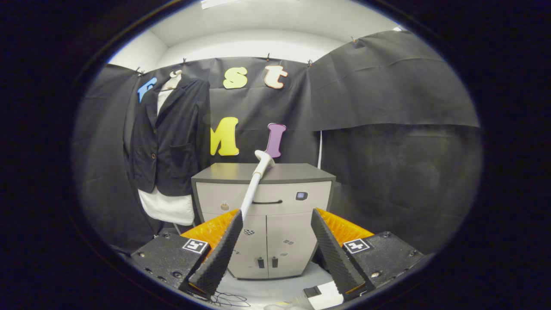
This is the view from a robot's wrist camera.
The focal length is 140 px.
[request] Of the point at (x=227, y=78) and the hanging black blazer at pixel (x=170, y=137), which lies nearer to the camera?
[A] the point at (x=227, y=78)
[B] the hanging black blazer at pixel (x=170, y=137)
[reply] B
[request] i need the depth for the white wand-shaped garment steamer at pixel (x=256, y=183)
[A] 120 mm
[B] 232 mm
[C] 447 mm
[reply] C
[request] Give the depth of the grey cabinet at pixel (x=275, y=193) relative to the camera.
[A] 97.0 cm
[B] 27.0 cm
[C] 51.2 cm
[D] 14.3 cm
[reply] C
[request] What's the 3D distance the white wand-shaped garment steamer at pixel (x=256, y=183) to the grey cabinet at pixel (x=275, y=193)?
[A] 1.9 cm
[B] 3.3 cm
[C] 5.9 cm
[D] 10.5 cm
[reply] D
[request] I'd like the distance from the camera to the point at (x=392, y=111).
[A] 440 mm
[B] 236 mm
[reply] A
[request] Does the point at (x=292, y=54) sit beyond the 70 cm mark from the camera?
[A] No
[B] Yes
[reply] B
